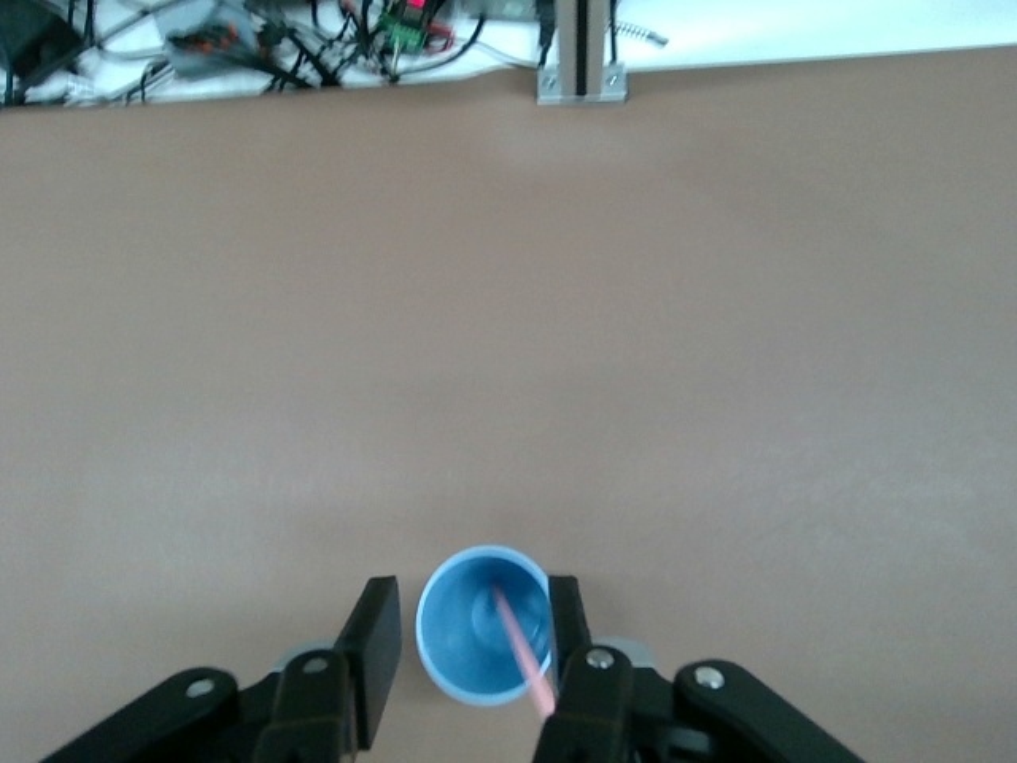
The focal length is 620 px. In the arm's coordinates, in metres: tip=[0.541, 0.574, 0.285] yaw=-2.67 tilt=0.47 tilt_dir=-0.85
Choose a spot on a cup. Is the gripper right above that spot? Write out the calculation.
Cup: pixel (460, 636)
Spot straight below the gripper: (544, 603)
Error right in the picture: about -0.050 m
Error up in the picture: about -0.019 m
Picture right, in the arm's axes = (cos(yaw), sin(yaw)) = (cos(-2.67), sin(-2.67)) = (-0.891, -0.454)
Picture up, in the arm's axes = (-sin(yaw), cos(yaw)) = (0.454, -0.891)
Move = error right * picture right + error up * picture up = -0.050 * (-0.891, -0.454) + (-0.019) * (0.454, -0.891) = (0.036, 0.040) m
Goal = tip + move = (0.541, 0.574) + (0.036, 0.040) = (0.577, 0.614) m
Distance to move = sqrt(0.036^2 + 0.040^2) = 0.054 m
Lined up (within 0.02 m)? 0.054 >= 0.02, so no
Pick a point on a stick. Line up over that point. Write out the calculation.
Stick: pixel (518, 642)
Spot straight below the gripper: (544, 603)
Error right in the picture: about -0.012 m
Error up in the picture: about -0.022 m
Picture right, in the arm's axes = (cos(yaw), sin(yaw)) = (cos(-2.67), sin(-2.67)) = (-0.891, -0.454)
Picture up, in the arm's axes = (-sin(yaw), cos(yaw)) = (0.454, -0.891)
Move = error right * picture right + error up * picture up = -0.012 * (-0.891, -0.454) + (-0.022) * (0.454, -0.891) = (0.001, 0.025) m
Goal = tip + move = (0.541, 0.574) + (0.001, 0.025) = (0.542, 0.599) m
Distance to move = sqrt(0.001^2 + 0.025^2) = 0.025 m
Lined up before moving (within 0.02 m)? 0.025 >= 0.02, so no
